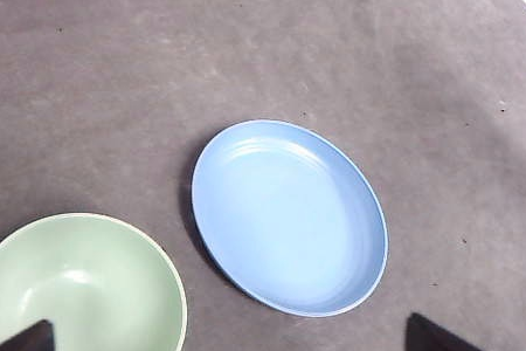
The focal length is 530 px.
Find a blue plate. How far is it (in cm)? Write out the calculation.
Location: (289, 218)
Edges: (211, 140), (367, 297)
Size in pixels = √((367 - 211)² + (297 - 140)²) = 221 px
Actual size ≈ 20.0 cm
Depth = focal length · actual size / size in pixels = 530 · 20.0 / 221 = 48.0 cm
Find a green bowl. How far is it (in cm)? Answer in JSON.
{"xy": [87, 273], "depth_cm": 40.2}
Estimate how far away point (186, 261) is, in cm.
44.8
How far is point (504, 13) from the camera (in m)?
0.900
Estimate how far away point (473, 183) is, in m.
0.650
